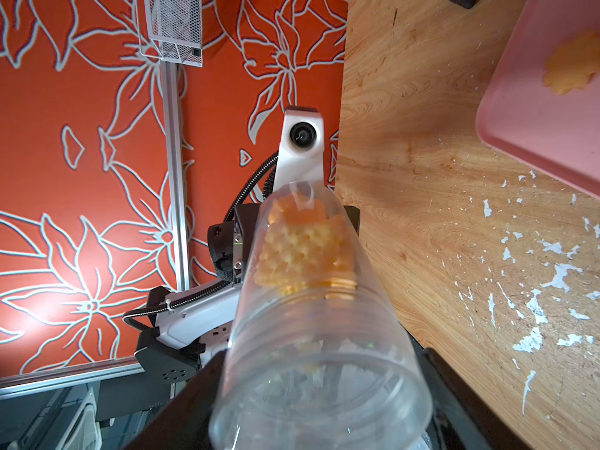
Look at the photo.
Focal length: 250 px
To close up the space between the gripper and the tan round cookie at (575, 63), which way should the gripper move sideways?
Right

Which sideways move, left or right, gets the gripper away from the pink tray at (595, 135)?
Left

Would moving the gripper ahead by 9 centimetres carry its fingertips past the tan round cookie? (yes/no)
No

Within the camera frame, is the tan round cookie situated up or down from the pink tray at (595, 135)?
Up

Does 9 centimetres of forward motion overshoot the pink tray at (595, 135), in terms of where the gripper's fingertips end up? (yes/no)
No

